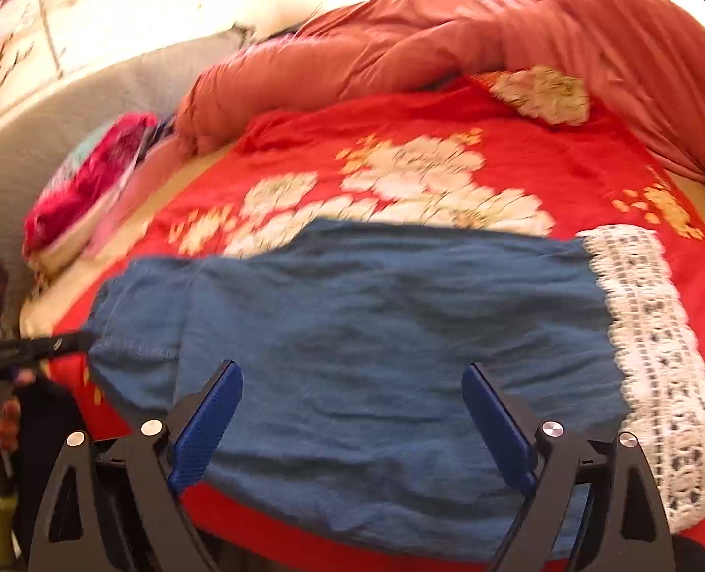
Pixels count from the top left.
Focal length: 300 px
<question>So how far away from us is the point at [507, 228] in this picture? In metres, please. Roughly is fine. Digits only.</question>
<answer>0.23</answer>
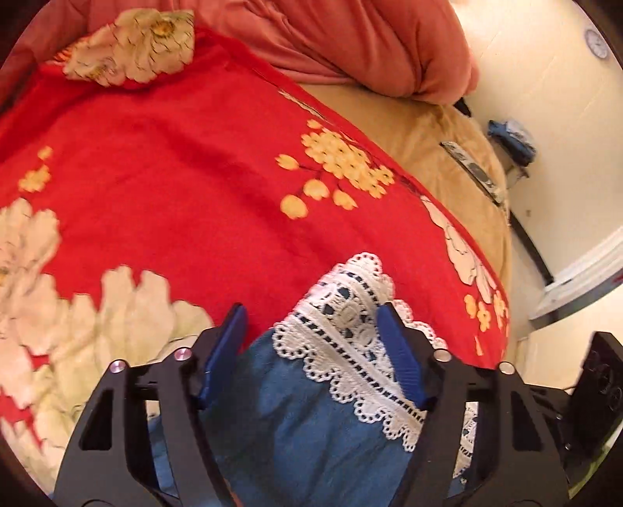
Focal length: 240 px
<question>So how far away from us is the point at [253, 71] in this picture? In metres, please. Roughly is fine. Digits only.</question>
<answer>0.22</answer>
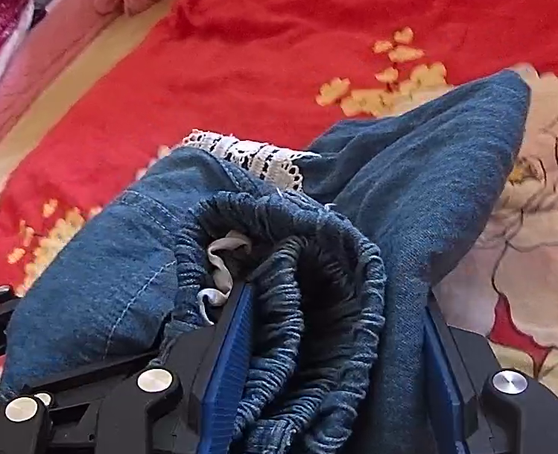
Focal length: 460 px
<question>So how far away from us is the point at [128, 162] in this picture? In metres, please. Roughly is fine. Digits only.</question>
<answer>0.34</answer>
